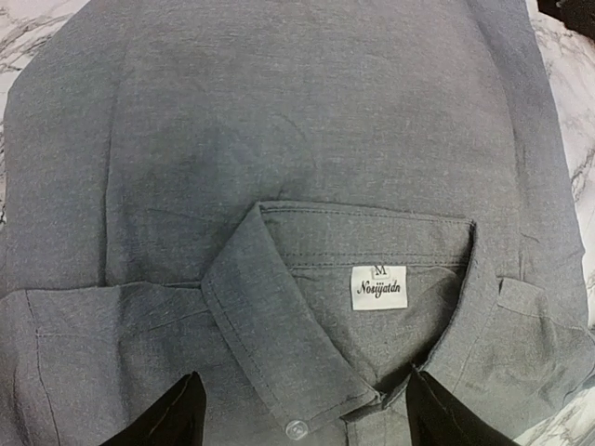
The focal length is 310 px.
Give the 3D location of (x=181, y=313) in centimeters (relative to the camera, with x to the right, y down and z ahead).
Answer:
(-5.9, 4.1, 14.1)

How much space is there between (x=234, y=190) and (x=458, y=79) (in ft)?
0.571

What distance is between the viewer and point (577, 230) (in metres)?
0.210

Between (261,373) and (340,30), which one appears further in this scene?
(340,30)

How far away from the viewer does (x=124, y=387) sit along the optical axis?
0.452 feet

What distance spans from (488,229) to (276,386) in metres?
0.164

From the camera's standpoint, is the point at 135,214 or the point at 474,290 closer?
the point at 135,214

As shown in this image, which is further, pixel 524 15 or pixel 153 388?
pixel 524 15

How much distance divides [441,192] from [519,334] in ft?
0.409

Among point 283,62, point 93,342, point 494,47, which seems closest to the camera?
point 93,342

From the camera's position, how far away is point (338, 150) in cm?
16.8

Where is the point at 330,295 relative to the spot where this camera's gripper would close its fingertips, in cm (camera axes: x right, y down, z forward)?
(1.3, -1.9, 6.5)

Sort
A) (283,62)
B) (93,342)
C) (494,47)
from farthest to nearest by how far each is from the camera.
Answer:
(494,47), (283,62), (93,342)

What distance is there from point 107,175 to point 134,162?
17mm

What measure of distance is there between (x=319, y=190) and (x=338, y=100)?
55 mm

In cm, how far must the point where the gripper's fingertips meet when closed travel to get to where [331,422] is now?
7.8

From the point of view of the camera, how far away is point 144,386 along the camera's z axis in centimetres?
14.0

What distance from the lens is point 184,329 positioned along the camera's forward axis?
0.140 meters

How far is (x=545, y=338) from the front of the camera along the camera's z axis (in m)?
0.191

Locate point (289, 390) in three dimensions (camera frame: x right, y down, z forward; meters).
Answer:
(-0.007, 0.080, 0.142)

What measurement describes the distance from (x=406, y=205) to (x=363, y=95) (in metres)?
0.070

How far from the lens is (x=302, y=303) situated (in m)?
0.146

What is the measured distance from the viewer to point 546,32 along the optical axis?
225 mm

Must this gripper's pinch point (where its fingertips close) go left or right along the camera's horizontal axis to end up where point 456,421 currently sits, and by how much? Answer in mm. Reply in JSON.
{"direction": "right", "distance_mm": 36}

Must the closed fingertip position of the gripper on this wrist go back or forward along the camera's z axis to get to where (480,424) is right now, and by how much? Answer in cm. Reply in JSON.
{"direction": "back", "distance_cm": 3.6}

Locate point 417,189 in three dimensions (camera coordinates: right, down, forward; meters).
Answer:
(0.068, -0.024, 0.176)

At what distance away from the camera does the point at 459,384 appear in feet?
0.563
